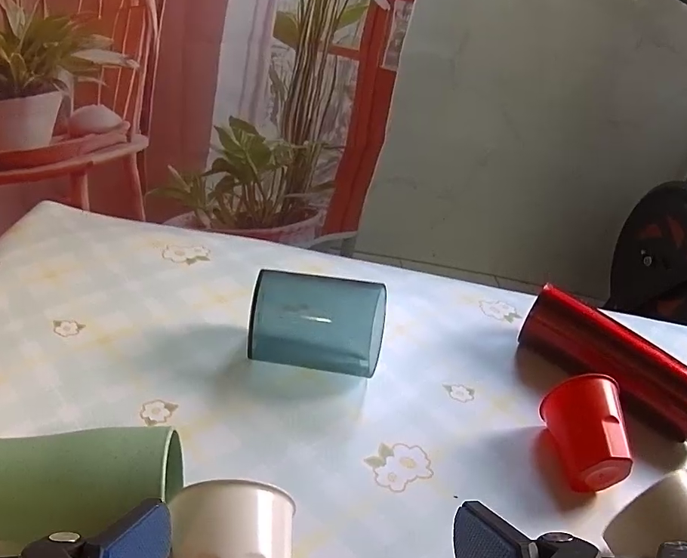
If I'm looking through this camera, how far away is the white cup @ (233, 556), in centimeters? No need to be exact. 21 cm
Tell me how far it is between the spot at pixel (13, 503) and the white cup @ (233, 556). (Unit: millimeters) 107 mm
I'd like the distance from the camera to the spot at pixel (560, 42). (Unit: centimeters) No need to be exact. 128 cm
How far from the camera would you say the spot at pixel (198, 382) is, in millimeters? 373 mm
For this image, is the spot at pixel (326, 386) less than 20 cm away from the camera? no
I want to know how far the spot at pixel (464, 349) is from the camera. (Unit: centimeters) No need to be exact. 47 cm
